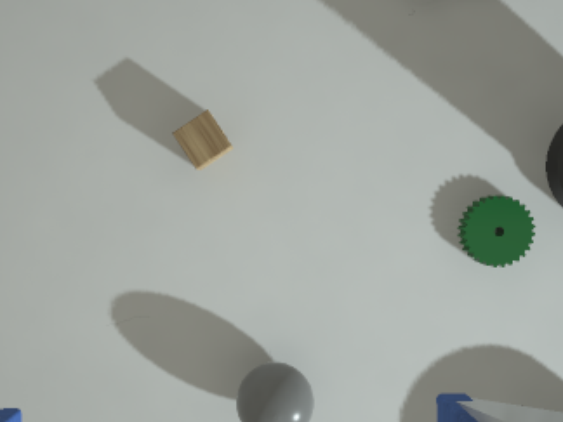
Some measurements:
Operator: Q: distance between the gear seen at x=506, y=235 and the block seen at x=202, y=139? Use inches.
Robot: 9.1 inches
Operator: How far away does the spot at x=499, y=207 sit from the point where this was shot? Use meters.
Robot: 0.419 meters
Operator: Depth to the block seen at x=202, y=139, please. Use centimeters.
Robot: 39.1 centimeters
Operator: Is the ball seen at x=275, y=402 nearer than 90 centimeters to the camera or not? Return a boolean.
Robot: true
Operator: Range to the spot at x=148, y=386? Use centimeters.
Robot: 42.8 centimeters
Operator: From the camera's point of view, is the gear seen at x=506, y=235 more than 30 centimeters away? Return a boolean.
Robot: true
